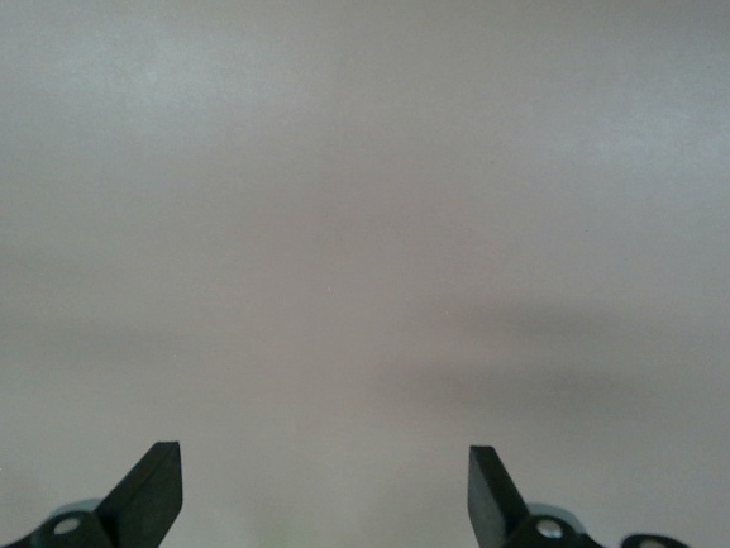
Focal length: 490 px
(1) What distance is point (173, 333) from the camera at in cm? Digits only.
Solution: 55.7
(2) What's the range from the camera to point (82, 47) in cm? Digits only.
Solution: 49.3
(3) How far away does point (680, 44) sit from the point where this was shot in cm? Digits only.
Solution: 49.2
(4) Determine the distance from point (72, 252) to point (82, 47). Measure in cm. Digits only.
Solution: 21.5
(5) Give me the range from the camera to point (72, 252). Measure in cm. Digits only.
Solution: 53.7
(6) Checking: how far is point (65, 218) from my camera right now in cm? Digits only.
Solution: 52.9
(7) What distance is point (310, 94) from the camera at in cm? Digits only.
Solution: 50.2
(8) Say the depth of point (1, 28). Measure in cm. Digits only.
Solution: 48.9
